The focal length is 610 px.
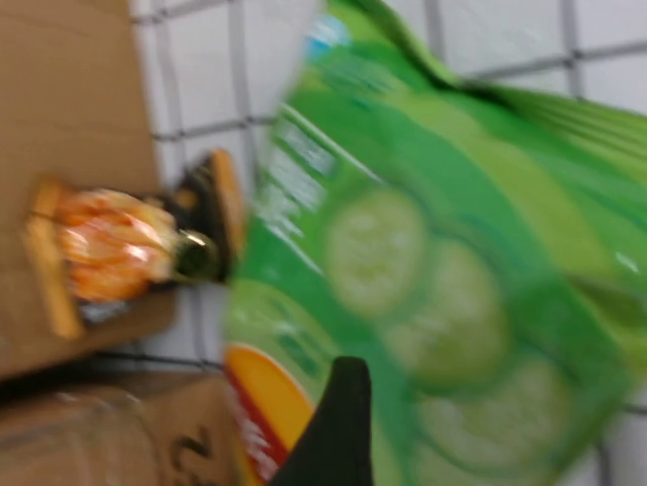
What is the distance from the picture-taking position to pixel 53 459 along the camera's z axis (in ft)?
0.641

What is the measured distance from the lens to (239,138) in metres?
0.249

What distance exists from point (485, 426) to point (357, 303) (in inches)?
1.50

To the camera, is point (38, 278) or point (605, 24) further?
point (38, 278)

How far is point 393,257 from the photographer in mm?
135

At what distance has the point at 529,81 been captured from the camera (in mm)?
181

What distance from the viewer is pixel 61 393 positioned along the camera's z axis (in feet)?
0.741

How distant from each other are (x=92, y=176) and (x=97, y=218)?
0.025 metres

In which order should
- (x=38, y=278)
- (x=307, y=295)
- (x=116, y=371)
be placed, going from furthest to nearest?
(x=116, y=371) > (x=38, y=278) > (x=307, y=295)

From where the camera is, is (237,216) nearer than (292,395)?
No

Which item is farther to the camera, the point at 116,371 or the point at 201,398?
the point at 116,371

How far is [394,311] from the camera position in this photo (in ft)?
0.442

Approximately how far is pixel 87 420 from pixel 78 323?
0.132 ft

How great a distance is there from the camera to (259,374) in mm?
163

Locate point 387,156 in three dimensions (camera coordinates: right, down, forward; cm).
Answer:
(1.5, -2.1, 13.8)

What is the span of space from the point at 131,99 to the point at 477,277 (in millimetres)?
194

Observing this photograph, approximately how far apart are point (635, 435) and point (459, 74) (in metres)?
0.119

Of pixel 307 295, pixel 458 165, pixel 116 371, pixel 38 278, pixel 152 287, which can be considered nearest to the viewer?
pixel 458 165

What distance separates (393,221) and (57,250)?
14.0 cm

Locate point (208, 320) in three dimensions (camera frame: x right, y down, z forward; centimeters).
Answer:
(-4.9, 3.1, 26.9)

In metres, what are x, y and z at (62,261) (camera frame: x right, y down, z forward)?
(-0.093, 0.004, 0.222)

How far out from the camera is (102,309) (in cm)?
23.8

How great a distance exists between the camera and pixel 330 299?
146 millimetres
